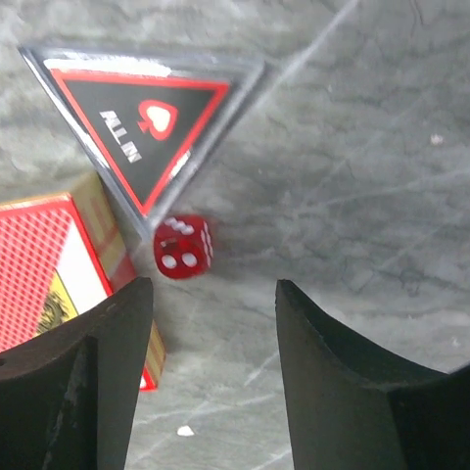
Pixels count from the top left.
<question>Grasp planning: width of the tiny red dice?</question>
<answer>20 mm</answer>
